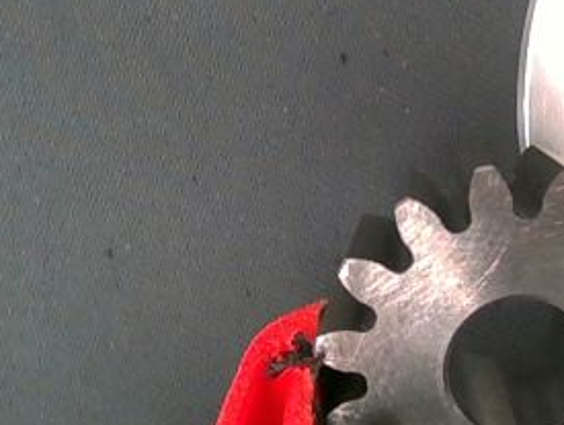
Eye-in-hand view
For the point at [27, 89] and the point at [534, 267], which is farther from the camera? The point at [27, 89]
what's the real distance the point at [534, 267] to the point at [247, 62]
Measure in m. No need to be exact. 0.07 metres
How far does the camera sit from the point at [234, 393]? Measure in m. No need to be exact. 0.08 metres
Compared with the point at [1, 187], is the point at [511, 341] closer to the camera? Yes
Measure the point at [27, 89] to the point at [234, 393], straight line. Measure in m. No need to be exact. 0.08 metres
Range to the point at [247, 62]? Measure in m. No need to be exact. 0.14 metres
